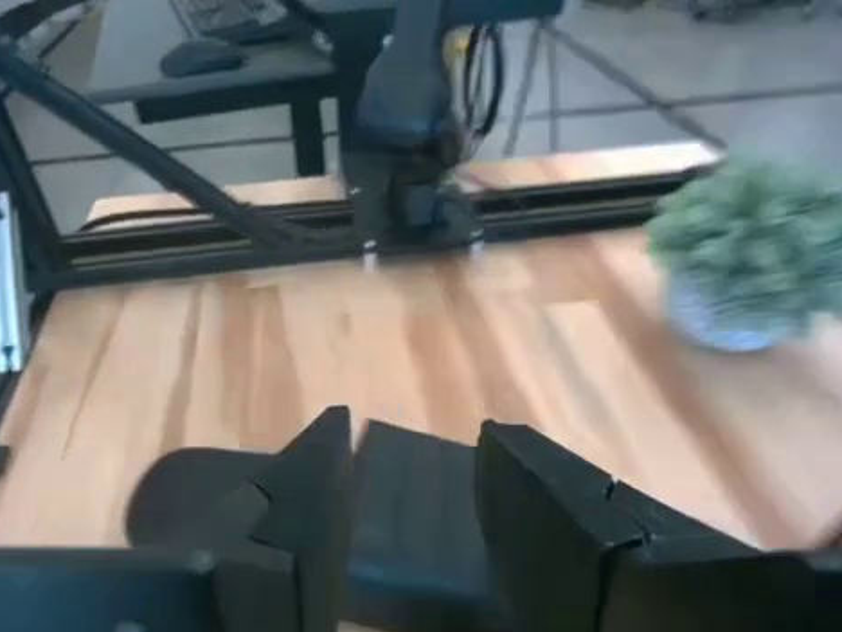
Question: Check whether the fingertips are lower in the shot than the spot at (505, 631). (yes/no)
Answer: No

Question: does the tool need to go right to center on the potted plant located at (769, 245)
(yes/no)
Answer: Yes

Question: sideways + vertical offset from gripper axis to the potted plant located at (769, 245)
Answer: Right by 262 mm and down by 28 mm

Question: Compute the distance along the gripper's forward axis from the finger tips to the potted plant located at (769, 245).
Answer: 283 mm

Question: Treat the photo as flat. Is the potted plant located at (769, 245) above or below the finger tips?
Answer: Above

